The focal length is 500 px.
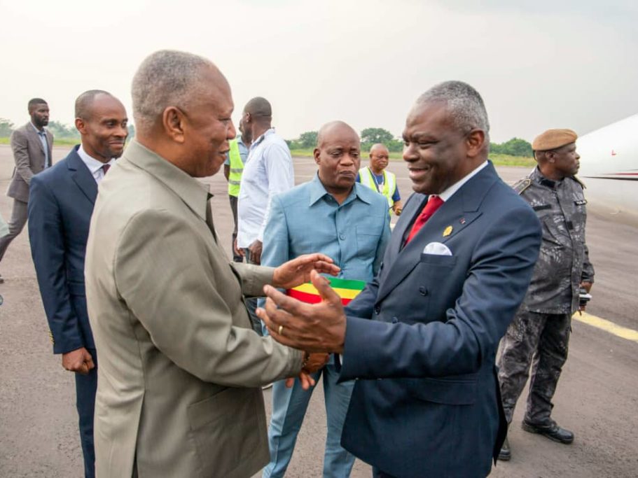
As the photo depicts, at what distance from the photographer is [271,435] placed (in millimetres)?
2845

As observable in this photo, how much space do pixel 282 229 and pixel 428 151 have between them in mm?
1175

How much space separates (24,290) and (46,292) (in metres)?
4.41

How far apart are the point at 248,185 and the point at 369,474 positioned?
2.76 metres

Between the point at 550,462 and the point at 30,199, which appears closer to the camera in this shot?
the point at 30,199

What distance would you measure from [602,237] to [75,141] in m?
50.9

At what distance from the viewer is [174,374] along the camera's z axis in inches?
61.8

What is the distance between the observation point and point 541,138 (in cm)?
369

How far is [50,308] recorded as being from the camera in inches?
98.0

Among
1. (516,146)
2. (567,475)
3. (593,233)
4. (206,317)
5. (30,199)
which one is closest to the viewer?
(206,317)

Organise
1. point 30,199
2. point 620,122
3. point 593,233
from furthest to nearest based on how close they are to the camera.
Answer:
point 593,233, point 620,122, point 30,199

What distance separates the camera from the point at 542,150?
3.62 m

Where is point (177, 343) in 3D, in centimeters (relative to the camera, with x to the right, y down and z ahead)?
(-41, 30, 144)

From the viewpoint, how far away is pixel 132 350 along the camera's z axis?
1.54m

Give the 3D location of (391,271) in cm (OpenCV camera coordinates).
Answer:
(26, 12, 186)

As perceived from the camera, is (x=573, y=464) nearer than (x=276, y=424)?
No

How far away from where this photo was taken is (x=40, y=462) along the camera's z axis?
3.11 metres

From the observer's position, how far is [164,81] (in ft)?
4.95

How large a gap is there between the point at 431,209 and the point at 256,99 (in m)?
3.64

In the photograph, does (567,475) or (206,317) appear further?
(567,475)

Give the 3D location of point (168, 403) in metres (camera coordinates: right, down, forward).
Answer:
(-0.47, 0.51, 1.56)

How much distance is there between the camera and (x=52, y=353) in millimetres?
4569

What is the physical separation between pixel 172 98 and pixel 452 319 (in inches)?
43.0
